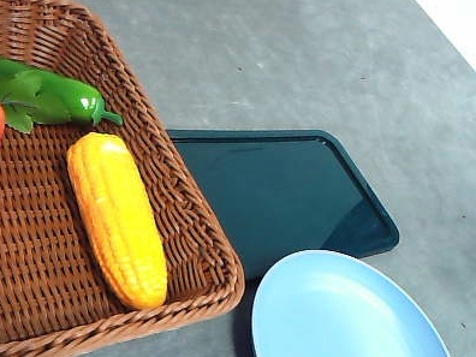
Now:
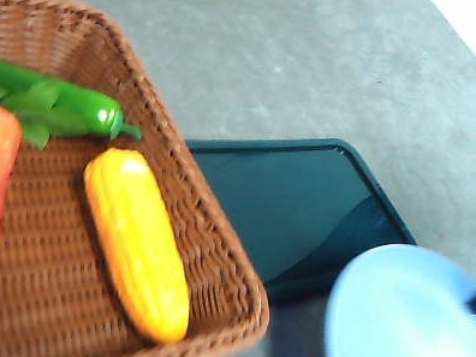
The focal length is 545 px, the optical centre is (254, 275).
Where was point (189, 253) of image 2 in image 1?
[168, 230]
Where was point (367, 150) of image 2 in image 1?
[349, 142]
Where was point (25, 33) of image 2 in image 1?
[10, 27]
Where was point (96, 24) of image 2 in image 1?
[78, 19]
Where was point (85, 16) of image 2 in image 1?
[68, 11]
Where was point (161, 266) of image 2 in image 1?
[139, 239]
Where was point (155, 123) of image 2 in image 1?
[135, 110]
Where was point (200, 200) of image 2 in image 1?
[178, 181]
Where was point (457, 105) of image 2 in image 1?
[440, 99]
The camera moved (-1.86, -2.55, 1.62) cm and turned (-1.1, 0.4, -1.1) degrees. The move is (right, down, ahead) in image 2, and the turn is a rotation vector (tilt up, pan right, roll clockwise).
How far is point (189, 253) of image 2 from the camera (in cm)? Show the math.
Match in image 1: (168, 230)
Lens distortion: small
With the camera's turn undone = (168, 230) rotated by (1.1, -0.4, 1.1) degrees = (165, 218)
Parallax in y = 218 - 253 = -35 px
Pixels from centre = 218 - 275 = -57 px
Depth = (focal length * move down - pixels from centre * move ahead) / parallax = (545 * (-2.55) - (-57) * 1.62) / (-35) = (-1389.75 - (-92.34)) / (-35) = -1297.41 / (-35) = 37.1 cm
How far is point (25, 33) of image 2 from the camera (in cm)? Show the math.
Match in image 1: (10, 27)
Lens distortion: small
With the camera's turn undone = (10, 27) rotated by (1.1, -0.4, 1.1) degrees = (8, 9)
Parallax in y = 9 - 33 = -24 px
Pixels from centre = 9 - 275 = -266 px
Depth = (focal length * move down - pixels from centre * move ahead) / parallax = (545 * (-2.55) - (-266) * 1.62) / (-24) = (-1389.75 - (-430.92)) / (-24) = -958.83 / (-24) = 40.0 cm
